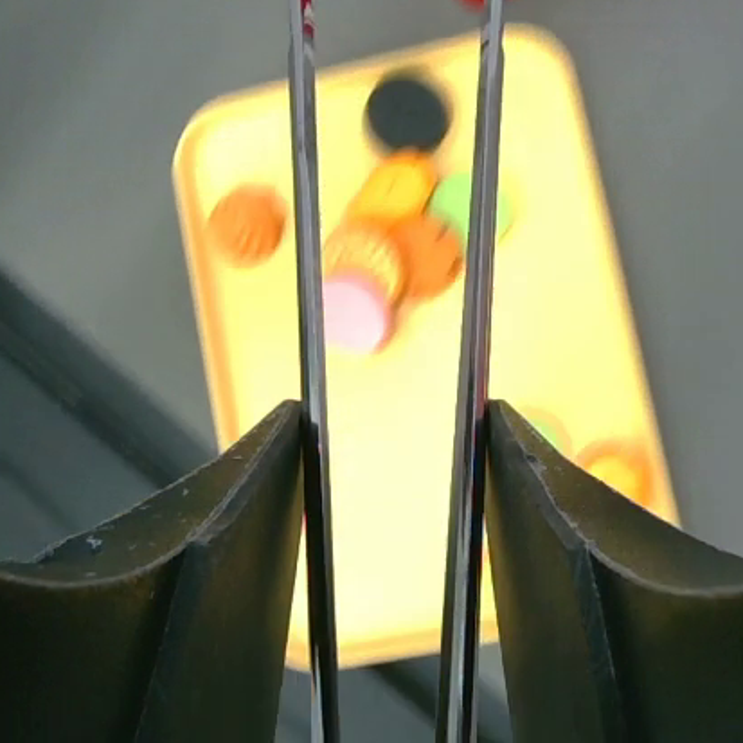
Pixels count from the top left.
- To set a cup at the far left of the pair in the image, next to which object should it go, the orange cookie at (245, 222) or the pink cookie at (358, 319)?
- the orange cookie
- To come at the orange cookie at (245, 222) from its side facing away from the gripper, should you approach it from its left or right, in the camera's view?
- left
